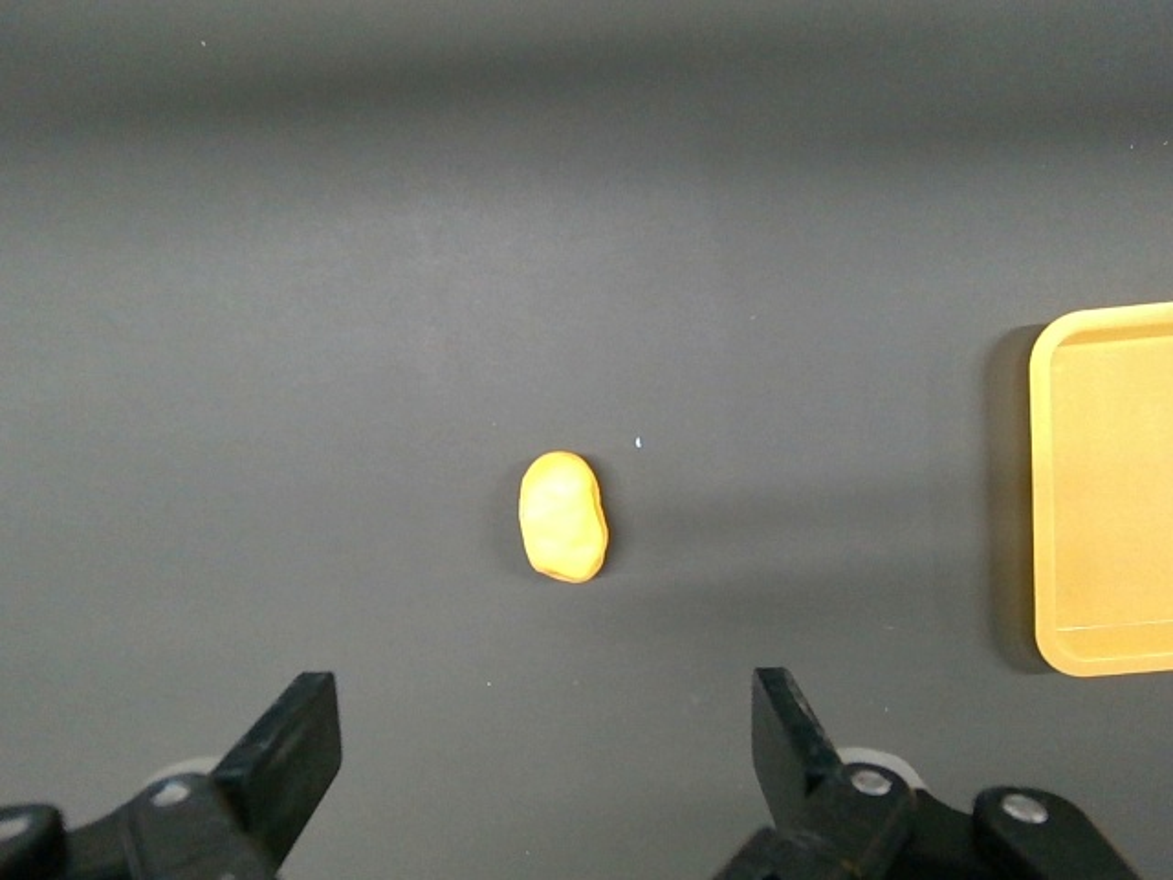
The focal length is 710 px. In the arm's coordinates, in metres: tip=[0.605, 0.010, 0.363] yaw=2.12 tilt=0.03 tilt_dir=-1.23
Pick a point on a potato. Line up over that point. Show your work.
Potato: pixel (563, 517)
Spot straight below the gripper: (589, 499)
Error right in the image ≈ -0.018 m
Error up in the image ≈ -0.012 m
Image right, in the arm's axes = (cos(yaw), sin(yaw)) = (cos(2.12), sin(2.12)) = (-0.522, 0.853)
Image up, in the arm's axes = (-sin(yaw), cos(yaw)) = (-0.853, -0.522)
Move = error right × image right + error up × image up = -0.018 × (-0.522, 0.853) + (-0.012) × (-0.853, -0.522) = (0.020, -0.009) m
Goal = tip + move = (0.605, 0.010) + (0.020, -0.009) = (0.625, 0.001) m
Distance to move = √(0.020² + (-0.009)²) = 0.022 m
Already lined up (within 0.02 m)? 0.022 ≥ 0.02, so no
